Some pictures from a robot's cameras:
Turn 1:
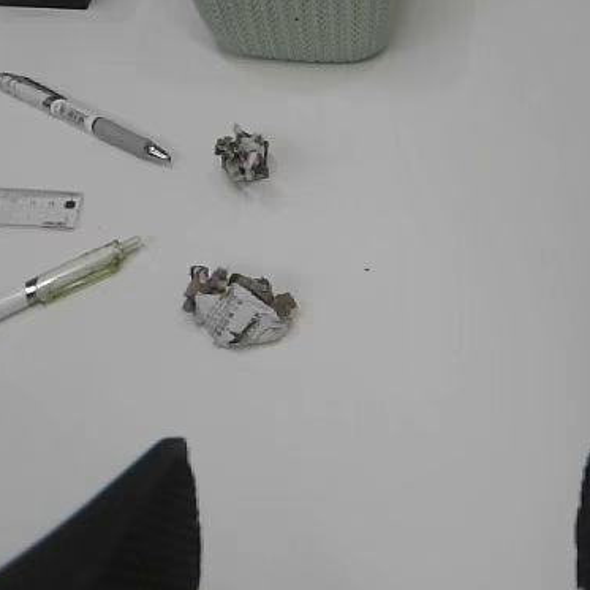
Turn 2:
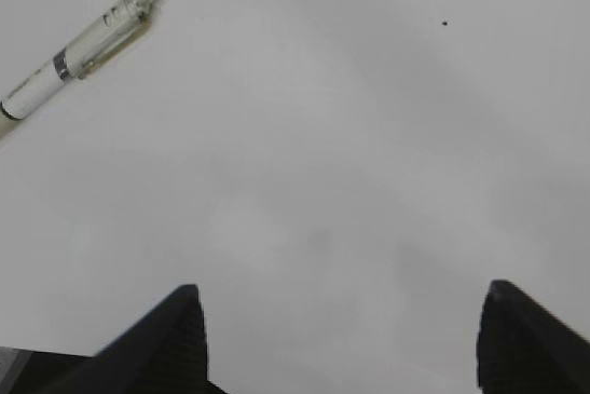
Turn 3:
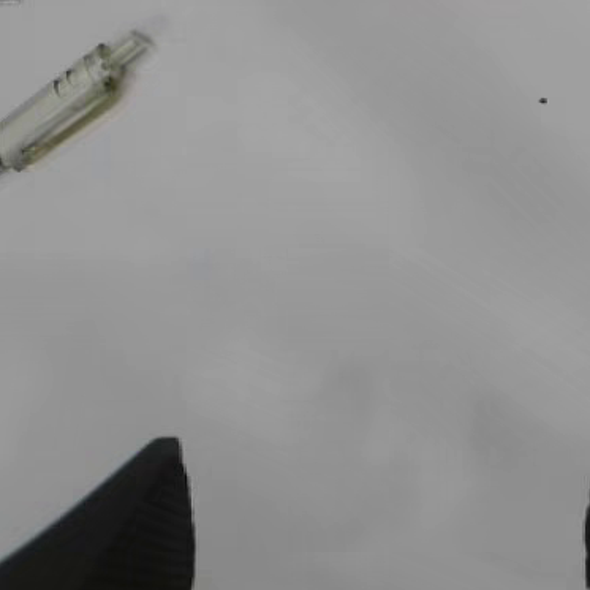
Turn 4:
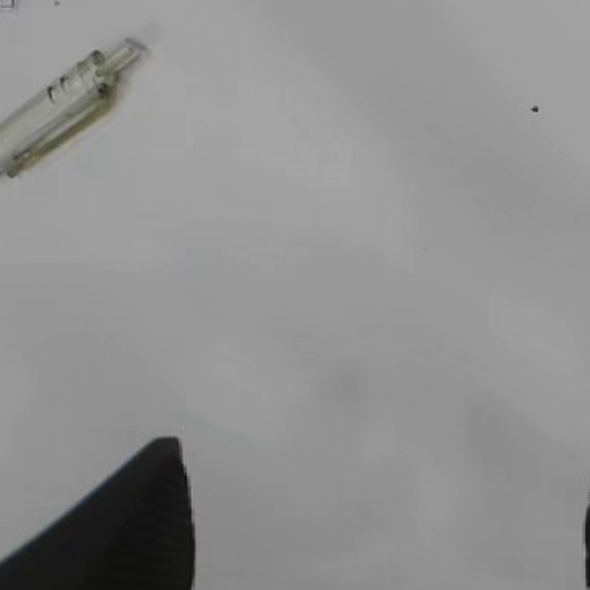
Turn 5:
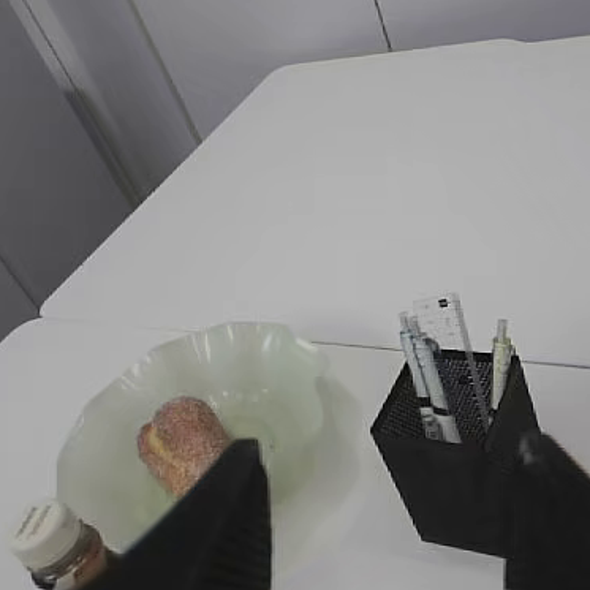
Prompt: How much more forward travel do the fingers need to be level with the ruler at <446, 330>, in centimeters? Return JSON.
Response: {"estimate_cm": 32.3}

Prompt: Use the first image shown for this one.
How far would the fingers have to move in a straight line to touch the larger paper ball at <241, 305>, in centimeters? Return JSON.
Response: {"estimate_cm": 27.4}

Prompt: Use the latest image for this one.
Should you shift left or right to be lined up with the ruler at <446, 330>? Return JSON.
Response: {"estimate": "right"}

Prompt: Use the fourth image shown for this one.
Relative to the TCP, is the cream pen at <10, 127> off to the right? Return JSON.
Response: {"estimate": false}

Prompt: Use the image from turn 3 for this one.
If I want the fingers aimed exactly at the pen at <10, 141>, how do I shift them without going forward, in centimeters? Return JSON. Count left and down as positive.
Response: {"left_cm": 11.4, "down_cm": -1.6}

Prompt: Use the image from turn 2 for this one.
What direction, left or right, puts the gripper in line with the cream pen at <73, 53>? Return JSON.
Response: {"estimate": "left"}

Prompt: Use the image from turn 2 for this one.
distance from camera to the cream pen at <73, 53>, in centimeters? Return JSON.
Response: {"estimate_cm": 23.9}

